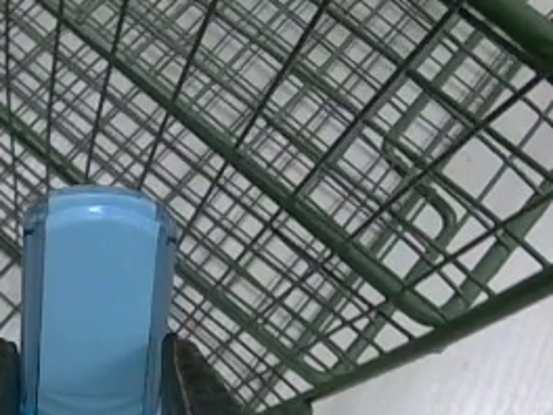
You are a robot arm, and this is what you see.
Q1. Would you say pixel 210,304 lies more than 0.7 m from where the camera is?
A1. No.

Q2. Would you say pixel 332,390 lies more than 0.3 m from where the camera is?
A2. No.

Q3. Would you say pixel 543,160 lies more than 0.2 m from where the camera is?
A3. Yes.

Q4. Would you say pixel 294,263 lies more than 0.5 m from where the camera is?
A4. No.

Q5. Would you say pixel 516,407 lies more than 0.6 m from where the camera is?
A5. No.

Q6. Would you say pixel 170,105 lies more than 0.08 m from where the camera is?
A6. Yes.

